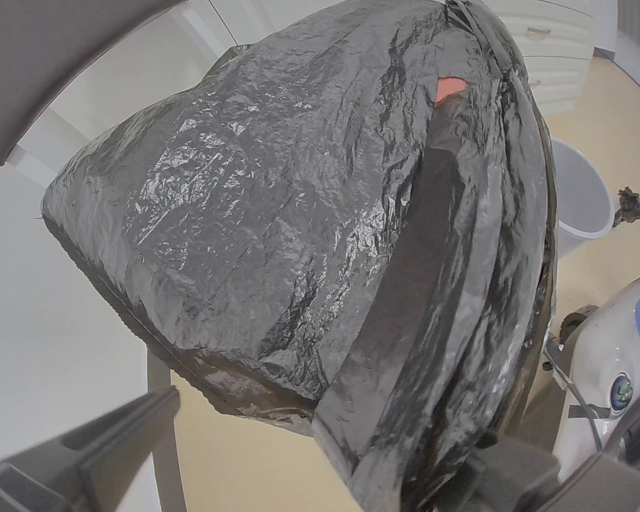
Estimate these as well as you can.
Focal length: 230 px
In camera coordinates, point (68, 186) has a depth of 0.137 m.
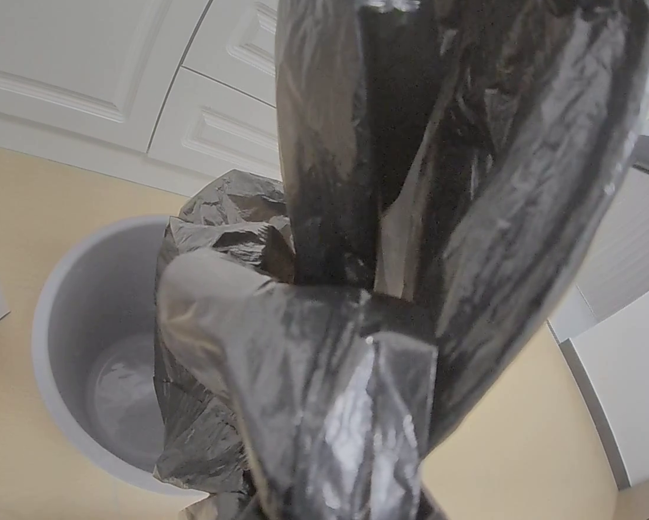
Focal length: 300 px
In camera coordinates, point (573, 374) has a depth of 1.555 m.
